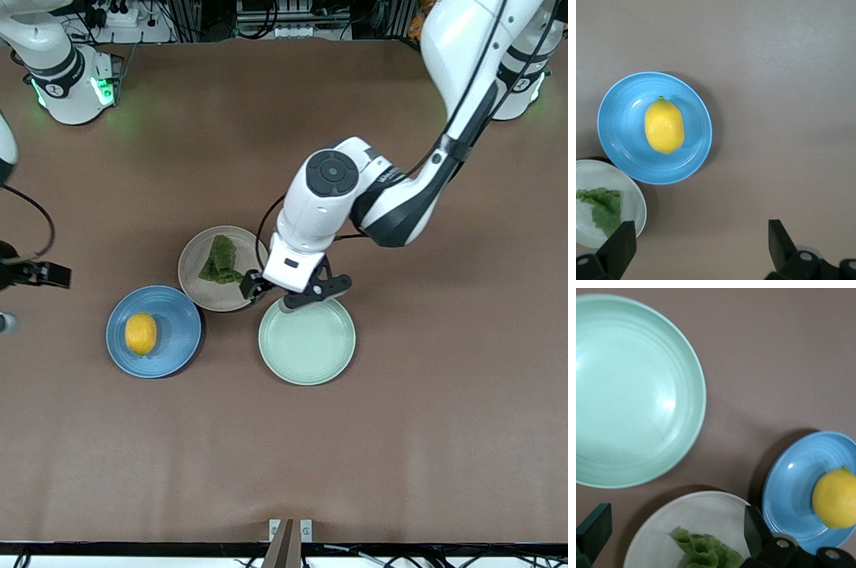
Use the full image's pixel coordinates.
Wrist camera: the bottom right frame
Prompt: Q: in the end effector's frame, how should the end effector translate to align with the lettuce located at (x=705, y=551)? Round it.
Response: Right by 0.03 m, then down by 0.10 m

Prompt: From the wrist camera view, how far is the lemon located at (x=839, y=498) from the fingertips? Round it.
Response: 0.26 m

Prompt: If the hand keeps moving straight where it points, how far until the fingertips are level with the lettuce located at (x=705, y=551)? Round it.
Response: 0.12 m

